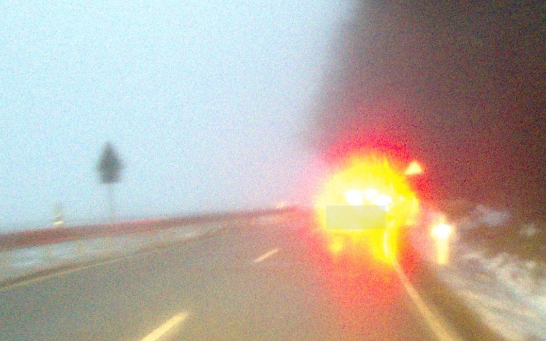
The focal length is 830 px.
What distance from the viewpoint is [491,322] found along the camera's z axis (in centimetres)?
924

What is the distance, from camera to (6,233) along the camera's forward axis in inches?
586

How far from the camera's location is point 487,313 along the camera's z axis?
32.5 feet

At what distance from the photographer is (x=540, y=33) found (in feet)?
65.1

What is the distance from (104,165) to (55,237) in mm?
5369

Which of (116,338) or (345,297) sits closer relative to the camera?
(116,338)

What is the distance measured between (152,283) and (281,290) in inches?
95.6

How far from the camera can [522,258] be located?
17.7 m

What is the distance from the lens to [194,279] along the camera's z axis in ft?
46.2

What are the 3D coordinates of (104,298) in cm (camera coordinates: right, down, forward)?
(-240, 174, 1189)

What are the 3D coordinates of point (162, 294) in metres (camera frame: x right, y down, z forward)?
(-1.65, 1.78, 12.50)

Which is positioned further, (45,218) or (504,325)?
(45,218)

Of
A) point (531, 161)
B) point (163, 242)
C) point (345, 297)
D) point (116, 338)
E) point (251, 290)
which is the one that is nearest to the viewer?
point (116, 338)

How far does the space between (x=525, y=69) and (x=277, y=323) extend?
13.1 metres

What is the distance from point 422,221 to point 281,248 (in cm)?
598

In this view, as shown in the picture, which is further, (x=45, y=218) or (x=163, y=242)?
(x=163, y=242)

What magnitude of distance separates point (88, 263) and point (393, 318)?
8880 millimetres

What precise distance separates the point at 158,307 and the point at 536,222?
43.2 feet

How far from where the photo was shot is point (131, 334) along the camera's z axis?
28.8ft

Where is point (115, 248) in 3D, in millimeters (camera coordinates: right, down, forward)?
(-4005, 1895, 21378)

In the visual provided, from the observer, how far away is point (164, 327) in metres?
9.21

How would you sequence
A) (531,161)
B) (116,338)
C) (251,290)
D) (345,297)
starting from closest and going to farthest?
(116,338) → (345,297) → (251,290) → (531,161)

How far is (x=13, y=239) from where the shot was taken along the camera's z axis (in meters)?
15.3
